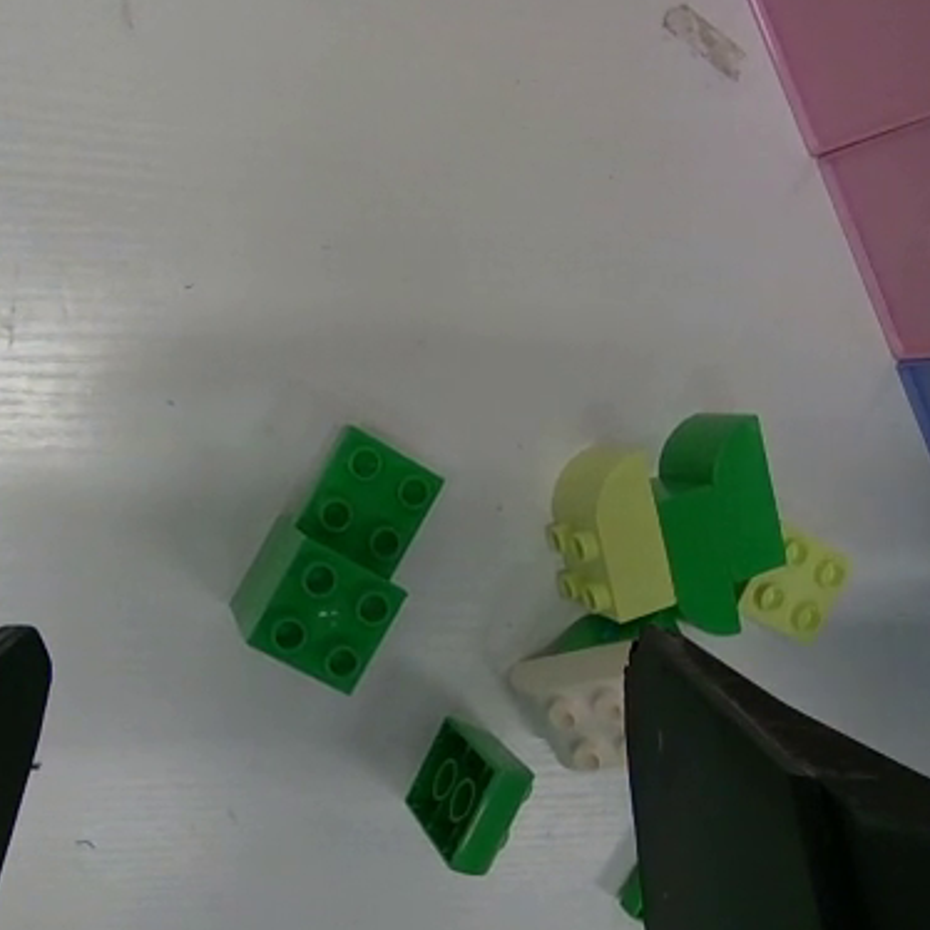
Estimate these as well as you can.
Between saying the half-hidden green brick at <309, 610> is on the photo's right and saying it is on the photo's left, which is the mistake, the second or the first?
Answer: the first
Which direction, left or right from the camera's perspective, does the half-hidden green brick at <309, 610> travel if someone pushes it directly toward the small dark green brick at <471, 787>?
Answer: right
